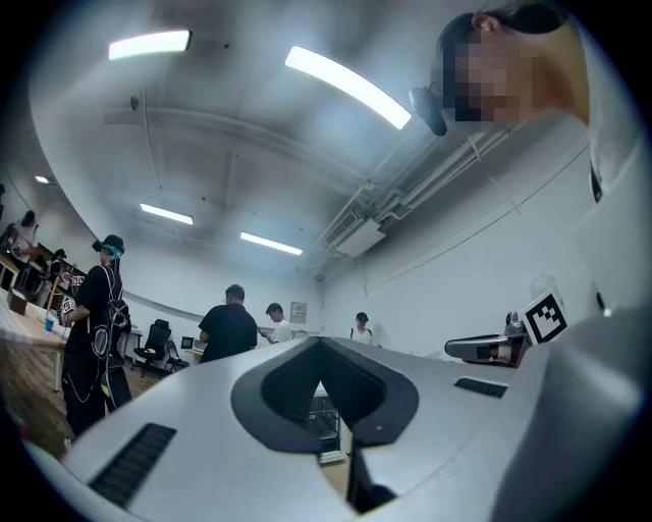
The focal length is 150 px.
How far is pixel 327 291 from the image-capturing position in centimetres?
446.2

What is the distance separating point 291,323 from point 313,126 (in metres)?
4.25

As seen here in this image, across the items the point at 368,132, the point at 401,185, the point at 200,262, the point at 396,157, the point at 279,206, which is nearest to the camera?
the point at 368,132

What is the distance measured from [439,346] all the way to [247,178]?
387.7 centimetres

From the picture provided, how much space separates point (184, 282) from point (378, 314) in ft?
14.37

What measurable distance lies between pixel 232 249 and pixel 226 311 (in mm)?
2952

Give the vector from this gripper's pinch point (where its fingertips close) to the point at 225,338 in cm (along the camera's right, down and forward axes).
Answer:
(-88.2, 64.1, 102.0)

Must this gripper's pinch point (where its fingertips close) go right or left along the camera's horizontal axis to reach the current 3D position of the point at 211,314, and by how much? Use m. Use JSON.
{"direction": "left", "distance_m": 1.046}

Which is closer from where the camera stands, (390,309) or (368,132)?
(368,132)

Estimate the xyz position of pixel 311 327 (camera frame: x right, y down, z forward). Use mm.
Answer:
(-383, 1922, 4151)

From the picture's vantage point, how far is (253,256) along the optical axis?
4.07 meters

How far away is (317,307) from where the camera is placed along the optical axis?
14.743 ft

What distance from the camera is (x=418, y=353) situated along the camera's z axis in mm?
1775

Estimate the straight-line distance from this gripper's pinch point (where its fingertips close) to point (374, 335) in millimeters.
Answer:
2908

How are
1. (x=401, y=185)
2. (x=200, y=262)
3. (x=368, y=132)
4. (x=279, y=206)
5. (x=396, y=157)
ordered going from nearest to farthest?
1. (x=368, y=132)
2. (x=396, y=157)
3. (x=401, y=185)
4. (x=279, y=206)
5. (x=200, y=262)

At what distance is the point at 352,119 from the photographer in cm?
158.6

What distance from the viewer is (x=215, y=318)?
1.17 m

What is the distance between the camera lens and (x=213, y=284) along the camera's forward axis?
3279 mm

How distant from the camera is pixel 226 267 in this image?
11.798 feet

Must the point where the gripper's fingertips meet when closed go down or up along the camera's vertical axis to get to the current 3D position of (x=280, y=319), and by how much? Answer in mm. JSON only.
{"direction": "down", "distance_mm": 818}

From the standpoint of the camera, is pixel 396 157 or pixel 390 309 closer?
pixel 396 157

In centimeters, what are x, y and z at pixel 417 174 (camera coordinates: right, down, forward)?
(159.4, -148.0, 220.5)

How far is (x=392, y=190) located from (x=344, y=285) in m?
2.46

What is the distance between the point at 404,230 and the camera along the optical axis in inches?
101.21

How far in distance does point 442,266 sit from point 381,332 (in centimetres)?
148.0

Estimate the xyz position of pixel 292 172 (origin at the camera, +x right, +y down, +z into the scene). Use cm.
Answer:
(-51.5, -142.6, 226.2)
